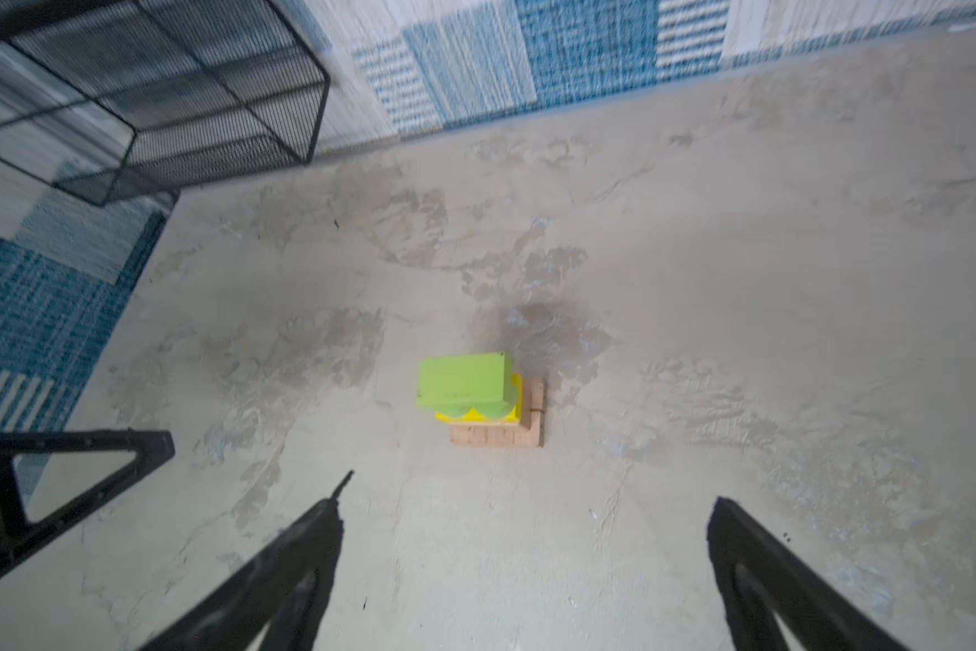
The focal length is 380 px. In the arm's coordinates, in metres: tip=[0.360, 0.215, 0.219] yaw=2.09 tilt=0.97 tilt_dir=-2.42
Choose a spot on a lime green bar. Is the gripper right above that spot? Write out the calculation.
Lime green bar: pixel (466, 381)
Going straight down, the gripper lands at: (600, 519)
Error right in the image ~ -0.069 m
Error up in the image ~ 0.075 m
Image right, in the arm's axes = (cos(yaw), sin(yaw)) = (cos(2.09), sin(2.09)) = (-0.496, 0.868)
Image up, in the arm's axes = (-sin(yaw), cos(yaw)) = (-0.868, -0.496)
Move = error right * image right + error up * image up = -0.069 * (-0.496, 0.868) + 0.075 * (-0.868, -0.496) = (-0.031, -0.097) m
Goal = tip + move = (0.360, 0.215) + (-0.031, -0.097) = (0.329, 0.118) m
Length of the move = sqrt((-0.031)**2 + (-0.097)**2) = 0.102 m
Lined up (within 0.02 m)? 0.102 >= 0.02, so no
